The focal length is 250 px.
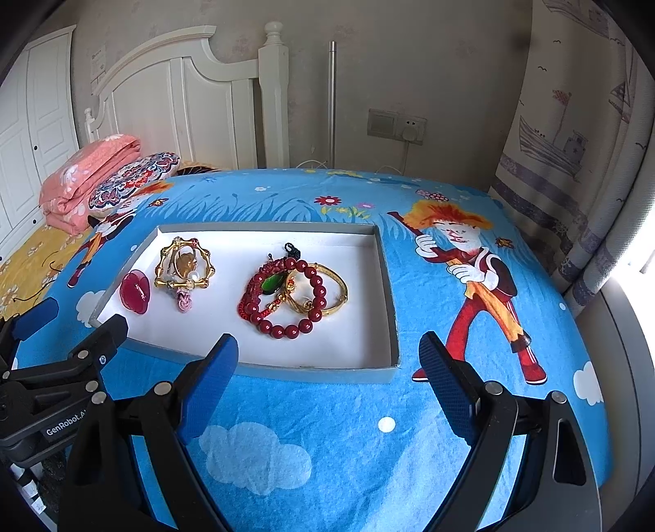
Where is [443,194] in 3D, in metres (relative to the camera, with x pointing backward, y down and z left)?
(-0.439, -0.148, -0.222)

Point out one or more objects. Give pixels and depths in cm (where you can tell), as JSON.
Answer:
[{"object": "pink knot", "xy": [184, 300], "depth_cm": 21.5}, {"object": "shallow grey tray", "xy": [387, 286], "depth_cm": 22.2}, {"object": "gold bangle", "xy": [295, 295]}, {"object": "curtain", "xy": [573, 163]}]

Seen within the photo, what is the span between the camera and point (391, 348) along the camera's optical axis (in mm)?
184

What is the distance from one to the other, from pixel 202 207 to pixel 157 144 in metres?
0.902

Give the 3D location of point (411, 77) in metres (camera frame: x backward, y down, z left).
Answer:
(-0.549, -0.566, -0.240)

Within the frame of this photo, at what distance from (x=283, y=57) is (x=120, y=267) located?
2.401ft

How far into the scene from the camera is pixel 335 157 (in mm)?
791

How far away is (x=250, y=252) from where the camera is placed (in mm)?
284

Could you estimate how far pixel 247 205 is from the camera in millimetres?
385

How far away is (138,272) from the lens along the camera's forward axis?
21.7 centimetres

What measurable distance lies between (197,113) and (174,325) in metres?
0.923

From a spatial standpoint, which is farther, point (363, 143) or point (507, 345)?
point (363, 143)

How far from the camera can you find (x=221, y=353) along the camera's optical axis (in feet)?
0.304

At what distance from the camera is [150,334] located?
20.0cm

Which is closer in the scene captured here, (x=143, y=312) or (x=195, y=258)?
(x=143, y=312)

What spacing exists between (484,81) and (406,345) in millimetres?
775

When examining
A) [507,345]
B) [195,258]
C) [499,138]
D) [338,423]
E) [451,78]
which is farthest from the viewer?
[499,138]

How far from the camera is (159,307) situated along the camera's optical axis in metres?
0.224
